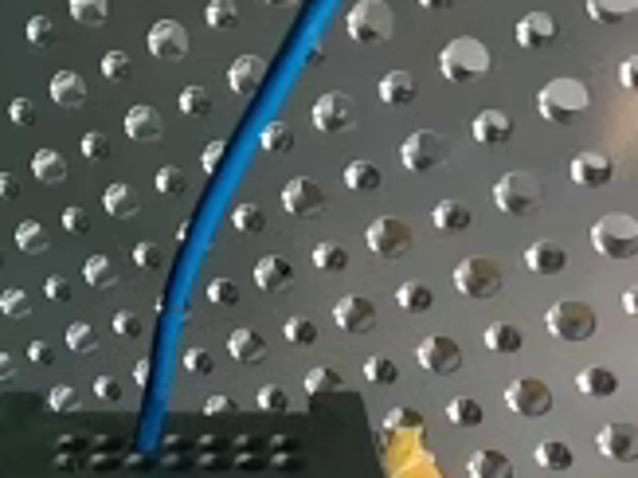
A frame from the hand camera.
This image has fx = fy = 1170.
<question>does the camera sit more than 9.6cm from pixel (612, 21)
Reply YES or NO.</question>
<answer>YES</answer>
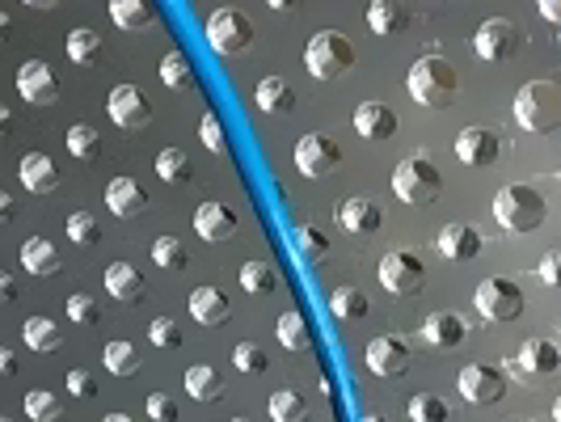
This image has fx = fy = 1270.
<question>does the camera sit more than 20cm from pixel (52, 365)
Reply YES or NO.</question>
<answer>YES</answer>
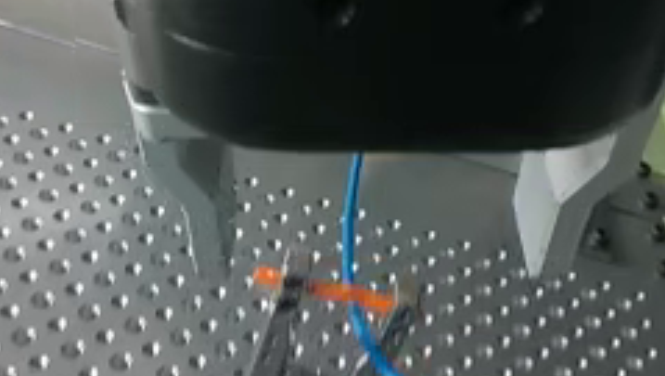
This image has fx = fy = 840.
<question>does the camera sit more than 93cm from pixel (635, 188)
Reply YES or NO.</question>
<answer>NO</answer>
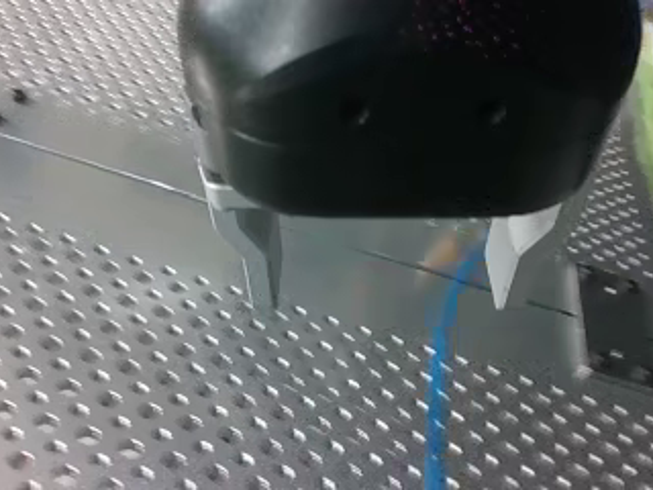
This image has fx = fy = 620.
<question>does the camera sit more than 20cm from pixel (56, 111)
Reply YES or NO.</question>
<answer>YES</answer>
